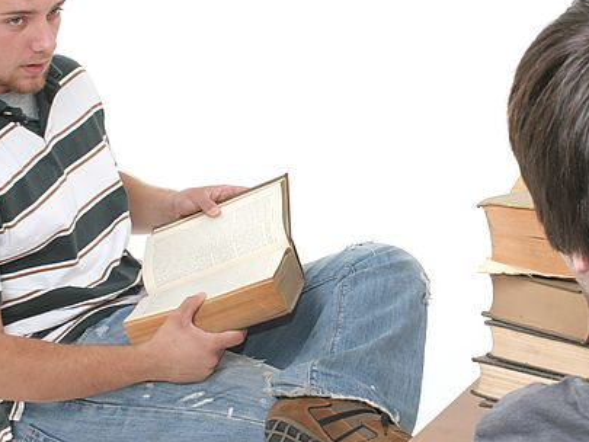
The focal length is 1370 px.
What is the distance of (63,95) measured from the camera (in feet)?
7.52

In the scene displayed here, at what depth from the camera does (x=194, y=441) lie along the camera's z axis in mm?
1949

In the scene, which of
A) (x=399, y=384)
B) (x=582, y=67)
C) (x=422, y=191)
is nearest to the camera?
(x=582, y=67)

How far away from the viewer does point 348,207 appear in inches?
161

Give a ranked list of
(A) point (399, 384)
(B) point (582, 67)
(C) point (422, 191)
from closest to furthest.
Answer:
(B) point (582, 67)
(A) point (399, 384)
(C) point (422, 191)

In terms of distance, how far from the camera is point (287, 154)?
13.6 feet

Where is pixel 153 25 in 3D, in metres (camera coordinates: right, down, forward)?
(-0.43, -0.60, 4.26)

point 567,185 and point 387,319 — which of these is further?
point 387,319

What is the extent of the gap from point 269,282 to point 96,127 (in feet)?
1.94

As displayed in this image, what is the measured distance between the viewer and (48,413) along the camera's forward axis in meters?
2.05

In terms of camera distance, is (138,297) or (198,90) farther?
(198,90)

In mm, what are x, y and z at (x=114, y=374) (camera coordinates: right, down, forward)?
(-261, 222, 1979)

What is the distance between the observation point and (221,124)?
420 centimetres

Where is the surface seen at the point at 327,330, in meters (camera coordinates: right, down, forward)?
(0.05, 0.17, 2.12)

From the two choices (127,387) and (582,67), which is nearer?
(582,67)

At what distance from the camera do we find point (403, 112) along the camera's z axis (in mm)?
4108

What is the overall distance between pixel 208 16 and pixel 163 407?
94.9 inches

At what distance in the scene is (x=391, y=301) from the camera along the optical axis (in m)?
2.14

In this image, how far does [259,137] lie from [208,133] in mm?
160

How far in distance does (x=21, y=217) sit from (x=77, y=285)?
171mm

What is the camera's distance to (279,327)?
7.51ft

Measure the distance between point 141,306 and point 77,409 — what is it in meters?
0.18

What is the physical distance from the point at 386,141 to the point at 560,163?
306cm
